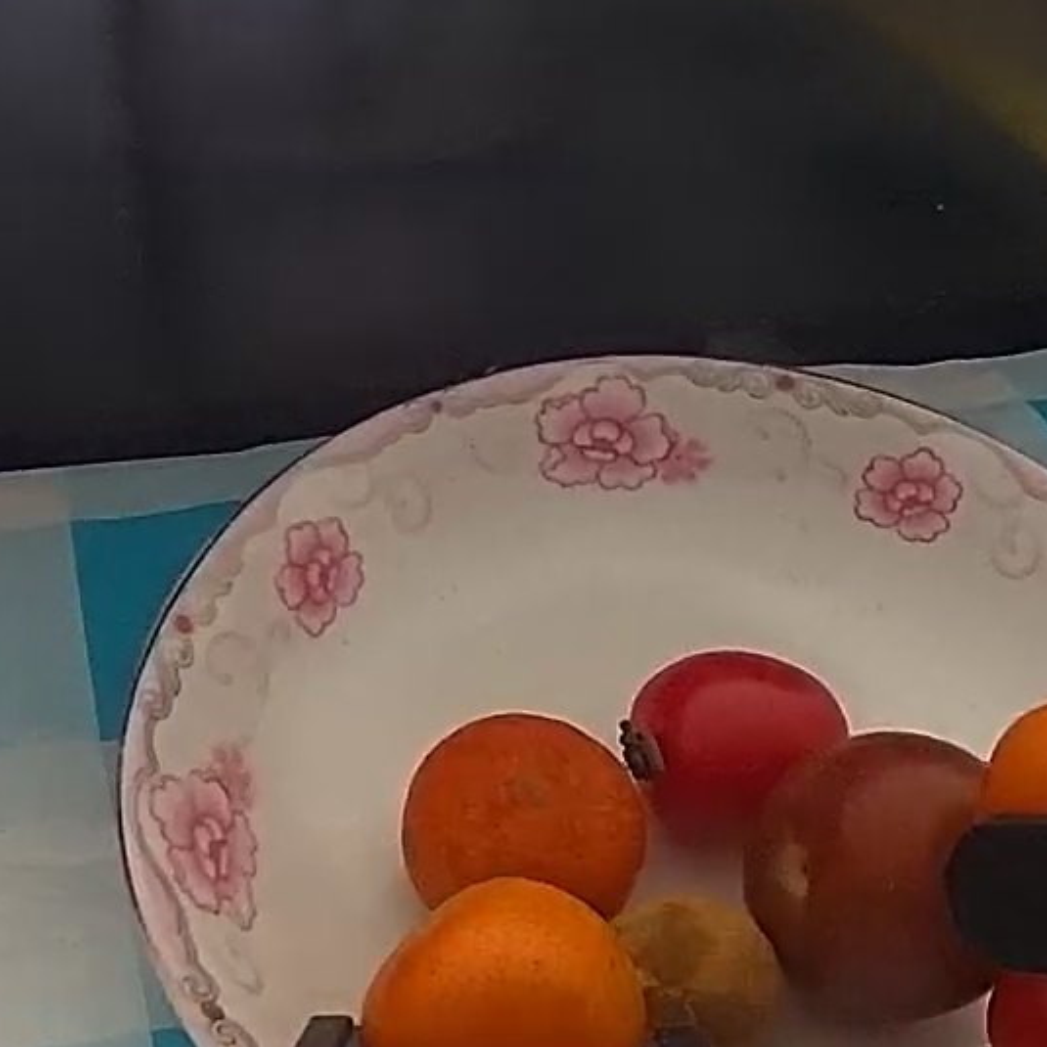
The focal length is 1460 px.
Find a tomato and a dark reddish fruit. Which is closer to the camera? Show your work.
Tomato: at (725, 723), depth ≈ 21.5 cm
Dark reddish fruit: at (844, 864), depth ≈ 18.6 cm
Depths: 18.6 < 21.5
Answer: dark reddish fruit
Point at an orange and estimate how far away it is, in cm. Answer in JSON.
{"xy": [507, 1022], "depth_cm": 13.9}
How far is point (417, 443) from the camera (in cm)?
25.4
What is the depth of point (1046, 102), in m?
0.291
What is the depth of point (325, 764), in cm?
23.0
